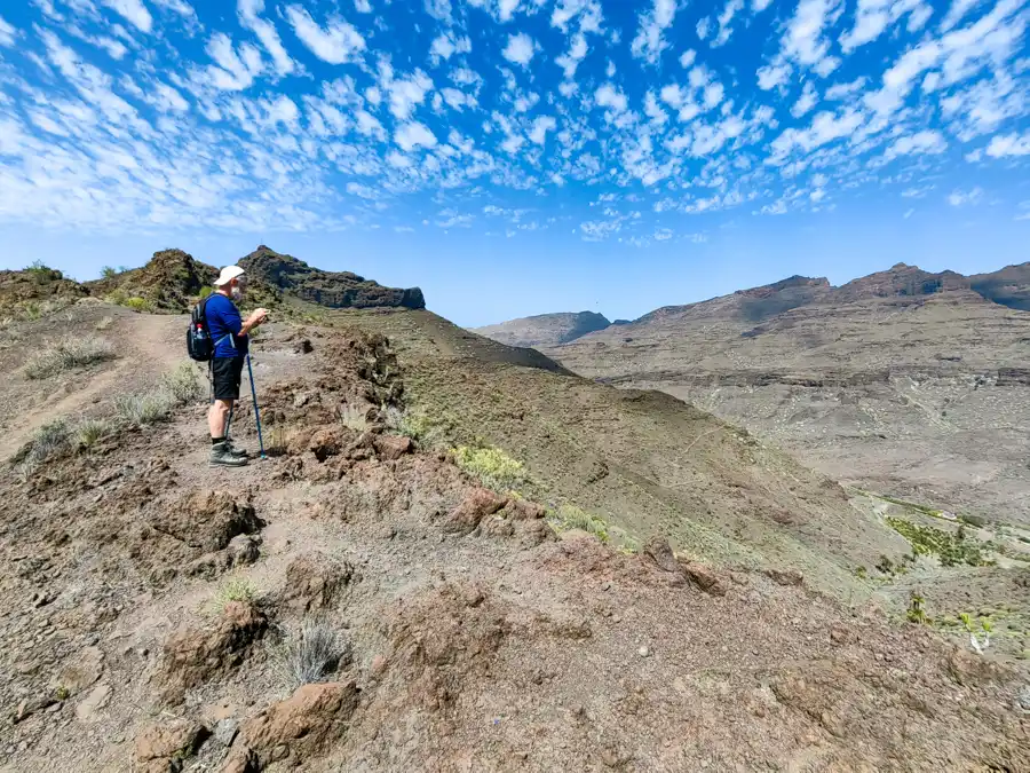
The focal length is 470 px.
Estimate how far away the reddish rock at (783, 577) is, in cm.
454.3
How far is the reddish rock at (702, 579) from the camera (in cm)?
392.4
